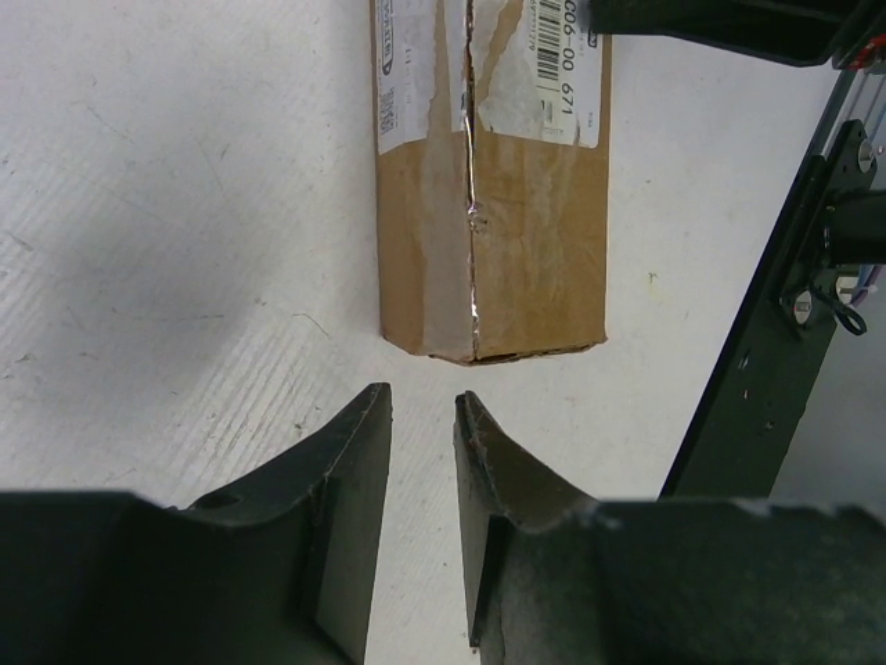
- tool tip to the box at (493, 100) along axis (inches): 4.0
- lateral gap from the jaws to the box (inches; positive means left): -0.9
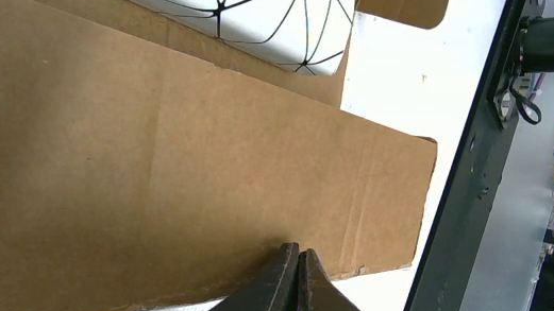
- lateral gap from the jaws to the box at (146, 171) (inches; use signs: + is left): +1.5
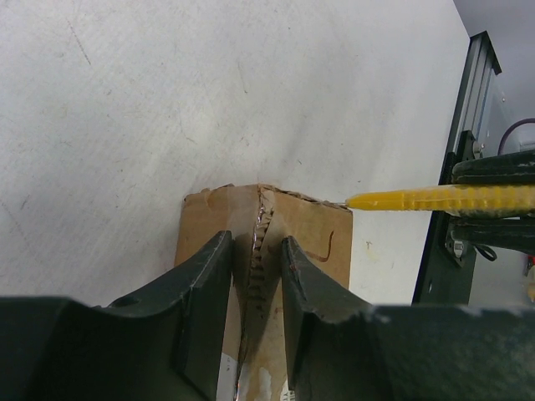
- lateral gap from the jaws to the box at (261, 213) (inches; use signs: + is left): -0.1
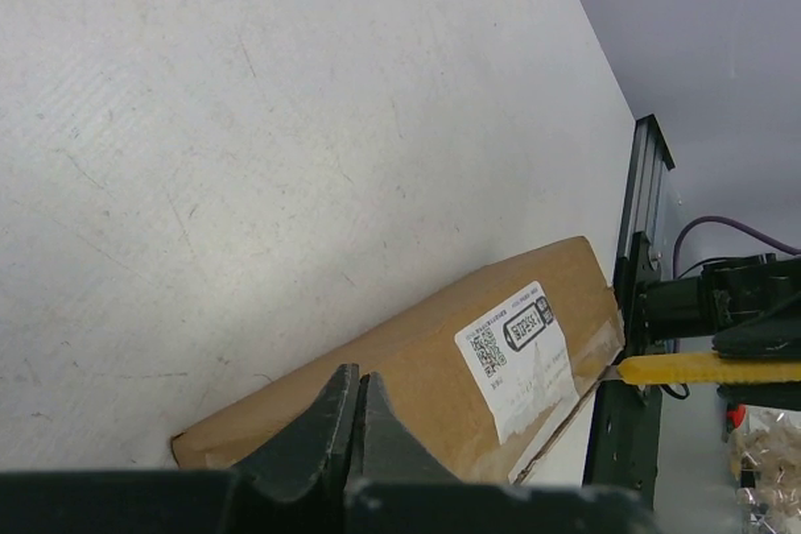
- lateral gap from the jaws to the box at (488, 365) (inches; count left as positive): -1.9
